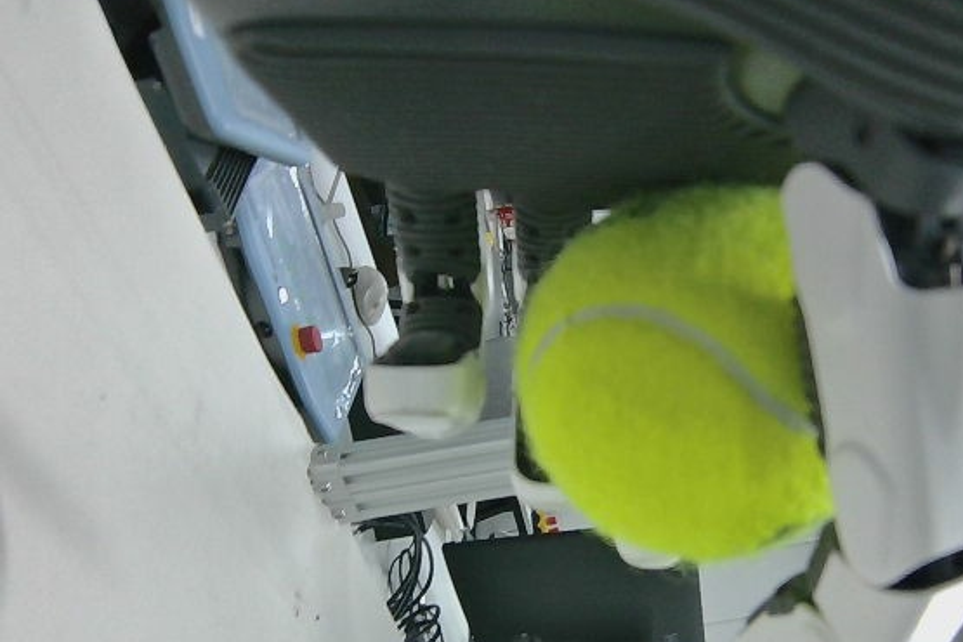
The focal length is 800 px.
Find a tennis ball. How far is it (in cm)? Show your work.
Position in the image: (677, 386)
Edges: (633, 201), (692, 562)
Size in the image = sqrt((692 - 633)^2 + (562 - 201)^2) = 366 px
Real size: about 4.9 cm
Distance = focal length * real size / size in the image = 800 * 4.9 / 366 = 10.7 cm
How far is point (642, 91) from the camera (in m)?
0.083
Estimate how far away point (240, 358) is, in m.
0.542
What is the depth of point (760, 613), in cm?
12.3
